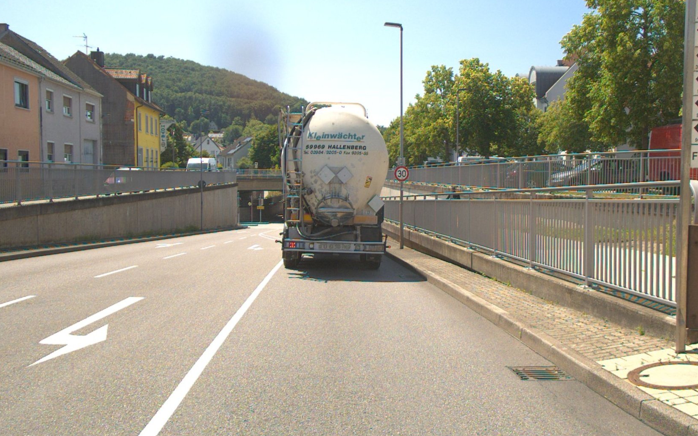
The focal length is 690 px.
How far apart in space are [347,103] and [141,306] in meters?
7.39

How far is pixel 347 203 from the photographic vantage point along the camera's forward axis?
1527cm

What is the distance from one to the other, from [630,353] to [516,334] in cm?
206

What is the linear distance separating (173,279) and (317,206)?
135 inches

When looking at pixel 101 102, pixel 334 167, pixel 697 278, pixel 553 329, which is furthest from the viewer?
pixel 101 102

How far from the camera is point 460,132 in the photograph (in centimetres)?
4074

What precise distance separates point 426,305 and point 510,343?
3158 mm

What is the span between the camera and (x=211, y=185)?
5740 cm

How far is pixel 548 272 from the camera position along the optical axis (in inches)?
429

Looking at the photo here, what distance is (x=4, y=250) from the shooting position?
20.2 m

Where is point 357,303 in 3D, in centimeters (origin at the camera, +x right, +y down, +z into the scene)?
(14, 130, 1095)

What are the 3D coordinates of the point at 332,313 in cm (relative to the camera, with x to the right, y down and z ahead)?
(-24, 131, 983)

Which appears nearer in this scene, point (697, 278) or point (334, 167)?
point (697, 278)

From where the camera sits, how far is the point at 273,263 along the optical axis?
1983 cm

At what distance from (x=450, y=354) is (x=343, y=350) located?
3.74ft

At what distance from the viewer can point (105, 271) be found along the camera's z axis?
16134 millimetres

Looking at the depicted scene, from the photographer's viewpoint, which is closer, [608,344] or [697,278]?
[697,278]

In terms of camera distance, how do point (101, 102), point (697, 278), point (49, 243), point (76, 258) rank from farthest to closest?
1. point (101, 102)
2. point (49, 243)
3. point (76, 258)
4. point (697, 278)

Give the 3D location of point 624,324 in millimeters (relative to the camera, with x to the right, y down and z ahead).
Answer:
(3063, 1127, 7546)

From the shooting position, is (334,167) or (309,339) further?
(334,167)

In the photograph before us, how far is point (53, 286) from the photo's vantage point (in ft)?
42.1

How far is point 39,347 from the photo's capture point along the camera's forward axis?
732 centimetres

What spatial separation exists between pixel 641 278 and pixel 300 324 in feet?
13.7
